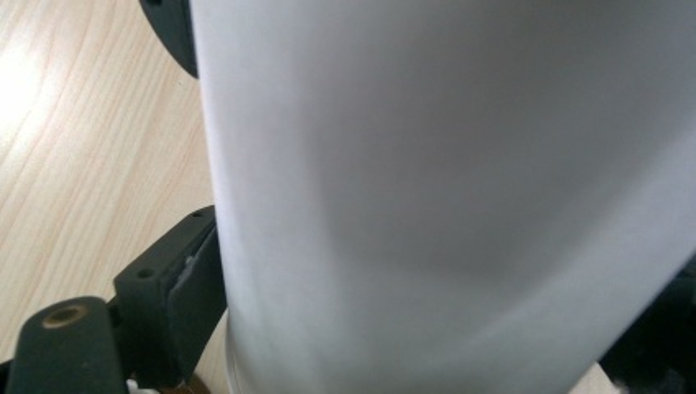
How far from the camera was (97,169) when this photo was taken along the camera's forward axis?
215 mm

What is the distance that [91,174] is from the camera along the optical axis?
214 millimetres

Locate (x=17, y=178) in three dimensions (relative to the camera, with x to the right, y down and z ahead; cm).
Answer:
(-20.0, -1.2, 21.3)

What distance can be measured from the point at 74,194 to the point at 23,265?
0.152ft

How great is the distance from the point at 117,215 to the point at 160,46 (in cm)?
11.6

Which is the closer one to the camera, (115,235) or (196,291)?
(196,291)

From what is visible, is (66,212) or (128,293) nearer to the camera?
(128,293)

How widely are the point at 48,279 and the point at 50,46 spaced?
0.154 meters

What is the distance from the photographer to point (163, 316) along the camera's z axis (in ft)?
0.200

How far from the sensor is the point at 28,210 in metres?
0.209

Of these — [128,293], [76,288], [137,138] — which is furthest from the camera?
[137,138]

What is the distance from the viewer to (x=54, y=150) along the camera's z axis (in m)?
0.218

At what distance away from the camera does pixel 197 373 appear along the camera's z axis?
0.617 ft

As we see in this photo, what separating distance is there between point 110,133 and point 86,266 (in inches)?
3.22

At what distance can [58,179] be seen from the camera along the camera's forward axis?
0.701ft

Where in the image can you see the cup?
(452, 197)

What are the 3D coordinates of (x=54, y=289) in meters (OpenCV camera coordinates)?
(-0.164, 0.052, 0.198)

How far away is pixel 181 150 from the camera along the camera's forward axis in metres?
0.218
